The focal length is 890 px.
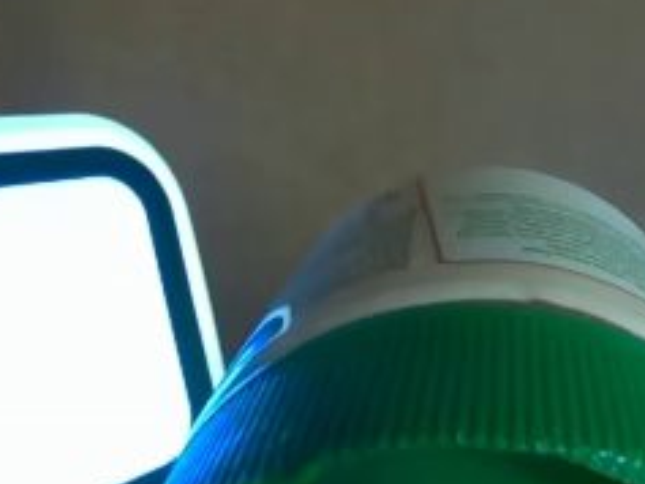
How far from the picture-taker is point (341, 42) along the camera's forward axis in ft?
0.864

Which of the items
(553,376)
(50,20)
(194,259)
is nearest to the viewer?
(553,376)

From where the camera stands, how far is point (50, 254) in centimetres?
17.9

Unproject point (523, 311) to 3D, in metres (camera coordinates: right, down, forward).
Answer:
(0.018, 0.006, 0.078)

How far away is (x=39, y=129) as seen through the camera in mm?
181

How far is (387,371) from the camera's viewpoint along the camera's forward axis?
7.2 centimetres

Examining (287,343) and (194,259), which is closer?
(287,343)

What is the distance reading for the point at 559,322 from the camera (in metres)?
0.078

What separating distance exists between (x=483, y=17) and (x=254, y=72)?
0.237 ft

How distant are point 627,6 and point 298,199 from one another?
0.109 m

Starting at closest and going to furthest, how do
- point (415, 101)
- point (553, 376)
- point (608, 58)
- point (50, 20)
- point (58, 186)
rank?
point (553, 376)
point (58, 186)
point (608, 58)
point (415, 101)
point (50, 20)

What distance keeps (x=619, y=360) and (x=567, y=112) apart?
0.554ft

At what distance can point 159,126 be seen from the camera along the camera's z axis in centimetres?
28.8

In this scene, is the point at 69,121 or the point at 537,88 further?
the point at 537,88

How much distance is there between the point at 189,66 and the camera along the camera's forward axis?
0.935 feet

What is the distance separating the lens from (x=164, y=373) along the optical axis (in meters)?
0.194

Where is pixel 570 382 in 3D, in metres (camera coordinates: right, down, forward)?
(0.020, 0.011, 0.069)

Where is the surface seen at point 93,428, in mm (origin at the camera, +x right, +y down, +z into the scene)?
(-42, 36, 180)

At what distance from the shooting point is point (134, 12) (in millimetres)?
294

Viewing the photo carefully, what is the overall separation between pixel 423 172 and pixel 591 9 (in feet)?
0.213

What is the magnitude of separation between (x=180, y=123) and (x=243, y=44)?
31mm

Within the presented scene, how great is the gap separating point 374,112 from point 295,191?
33mm

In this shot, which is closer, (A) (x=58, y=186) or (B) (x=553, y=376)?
(B) (x=553, y=376)
